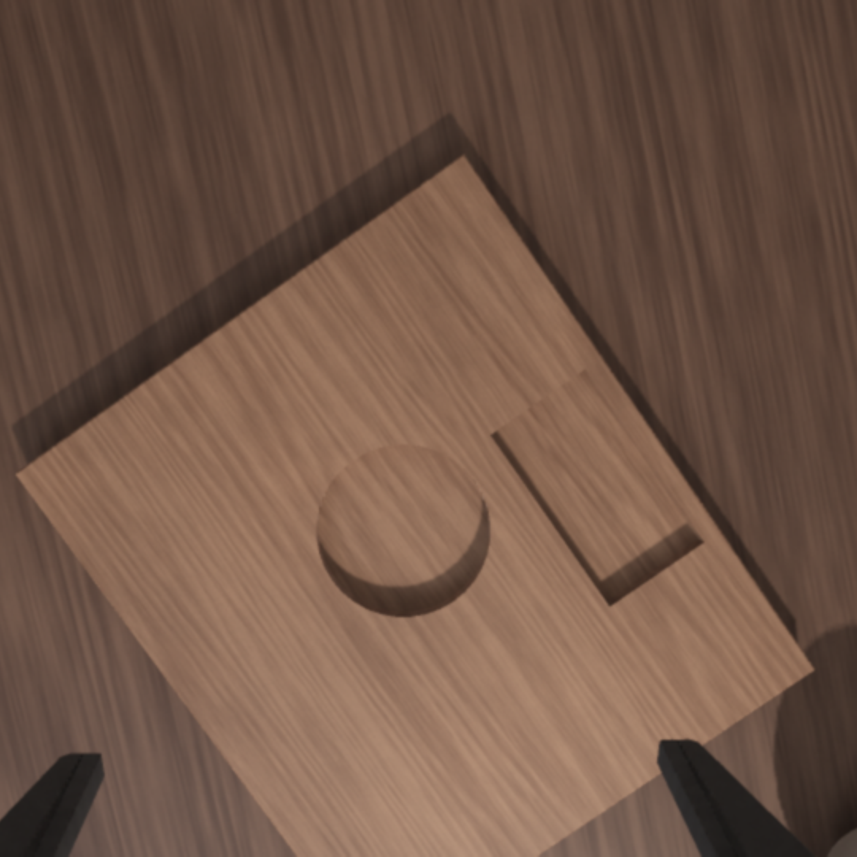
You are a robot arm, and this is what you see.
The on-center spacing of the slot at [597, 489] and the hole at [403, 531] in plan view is 2.0 in.
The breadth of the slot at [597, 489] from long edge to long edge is 1.1 in.
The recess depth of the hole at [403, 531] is 0.2 in.
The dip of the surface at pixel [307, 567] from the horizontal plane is 0 degrees.
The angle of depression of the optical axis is 86 degrees.
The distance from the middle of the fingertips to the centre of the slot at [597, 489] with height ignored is 2.3 in.
